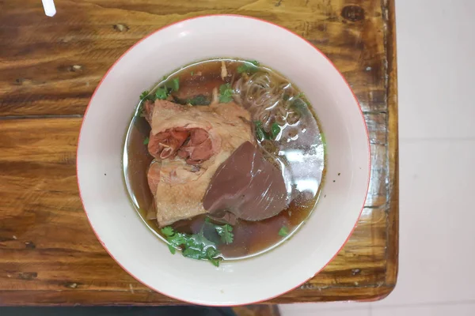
<question>Which is closer to the camera if you compare the bowl rim and the chopped green herb located at (191, 245)?</question>
<answer>the bowl rim</answer>
<question>how about the white ceramic bowl, is it farther than 20 centimetres from the camera
Write 1 for yes and 0 for no.</question>
<answer>1</answer>
<question>Assess if the spot at pixel (346, 97) is at a larger distance from the camera than the spot at pixel (318, 170). Write 1 for yes and 0 for no.</question>
<answer>0</answer>
<question>how far away is the dark brown meat slice from the camera in this shot</question>
<answer>35.8 centimetres</answer>
<question>Tell me how far into the scene the spot at pixel (104, 172) sits, measured from the camera.</question>
<answer>34.3 centimetres</answer>
<question>Quick one: depth of the spot at pixel (17, 14)?</question>
<answer>36.7 centimetres</answer>
